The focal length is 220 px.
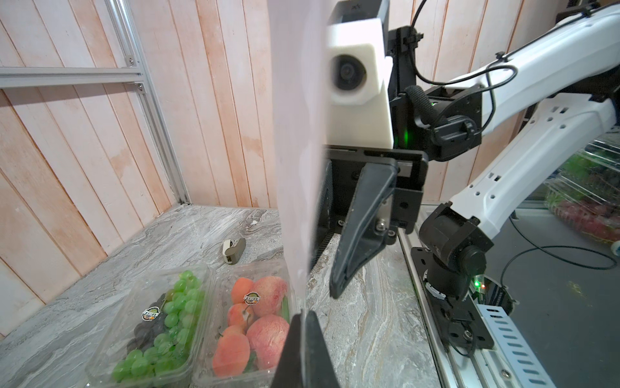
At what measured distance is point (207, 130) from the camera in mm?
673

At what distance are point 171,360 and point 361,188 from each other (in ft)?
1.041

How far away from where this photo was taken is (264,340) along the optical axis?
0.281 metres

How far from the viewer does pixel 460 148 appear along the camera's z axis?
232 millimetres

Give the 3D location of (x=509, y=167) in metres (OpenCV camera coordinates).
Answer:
(0.288, -0.041, 0.304)

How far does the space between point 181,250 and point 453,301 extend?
0.579m

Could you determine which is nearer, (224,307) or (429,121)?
(429,121)

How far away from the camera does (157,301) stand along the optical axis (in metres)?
0.369

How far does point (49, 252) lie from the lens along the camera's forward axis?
452 millimetres

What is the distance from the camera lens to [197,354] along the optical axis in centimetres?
28.0

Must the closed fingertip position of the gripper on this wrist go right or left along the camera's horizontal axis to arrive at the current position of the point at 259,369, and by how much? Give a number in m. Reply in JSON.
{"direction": "left", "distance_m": 0.055}

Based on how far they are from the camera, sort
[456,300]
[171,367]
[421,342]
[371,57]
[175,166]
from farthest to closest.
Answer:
[175,166], [456,300], [421,342], [171,367], [371,57]

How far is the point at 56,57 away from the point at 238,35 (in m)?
0.381

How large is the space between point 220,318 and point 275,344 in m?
0.103

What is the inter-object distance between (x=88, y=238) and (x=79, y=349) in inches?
10.52

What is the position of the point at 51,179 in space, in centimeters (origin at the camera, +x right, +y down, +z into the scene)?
(-52.7, -3.8, 45.1)

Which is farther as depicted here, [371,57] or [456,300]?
[456,300]

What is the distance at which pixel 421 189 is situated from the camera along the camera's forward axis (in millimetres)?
155

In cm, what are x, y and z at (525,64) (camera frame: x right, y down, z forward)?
(24.9, -14.1, 24.4)

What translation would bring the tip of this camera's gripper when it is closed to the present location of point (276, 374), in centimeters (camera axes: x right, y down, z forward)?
(-0.8, -0.2, -3.1)

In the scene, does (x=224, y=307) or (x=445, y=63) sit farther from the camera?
(x=445, y=63)

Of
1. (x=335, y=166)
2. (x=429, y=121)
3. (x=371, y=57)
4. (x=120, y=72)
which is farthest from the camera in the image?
(x=120, y=72)

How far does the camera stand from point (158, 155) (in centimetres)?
70.1

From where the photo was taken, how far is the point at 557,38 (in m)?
0.251

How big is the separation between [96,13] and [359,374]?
2.917 feet

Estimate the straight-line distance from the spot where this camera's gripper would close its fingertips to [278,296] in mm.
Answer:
258

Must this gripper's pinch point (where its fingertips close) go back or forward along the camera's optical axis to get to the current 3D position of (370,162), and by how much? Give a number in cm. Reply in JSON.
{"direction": "forward", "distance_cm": 5.3}
